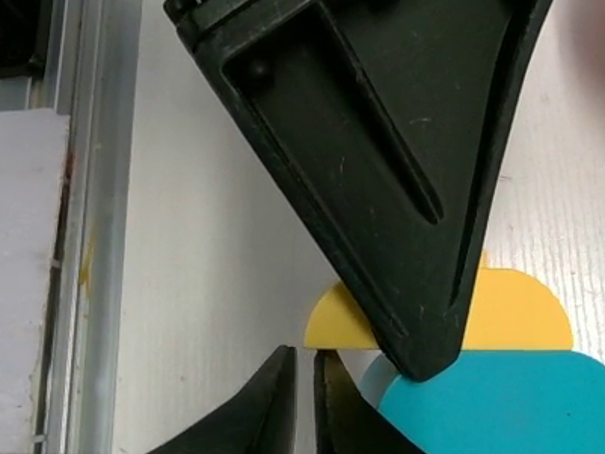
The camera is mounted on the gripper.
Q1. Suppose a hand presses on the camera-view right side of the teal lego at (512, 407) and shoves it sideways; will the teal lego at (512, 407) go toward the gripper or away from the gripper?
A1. toward the gripper

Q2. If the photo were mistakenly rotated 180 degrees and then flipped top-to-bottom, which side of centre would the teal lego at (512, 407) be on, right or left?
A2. left

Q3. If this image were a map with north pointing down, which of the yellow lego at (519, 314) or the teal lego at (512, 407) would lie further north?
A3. the teal lego

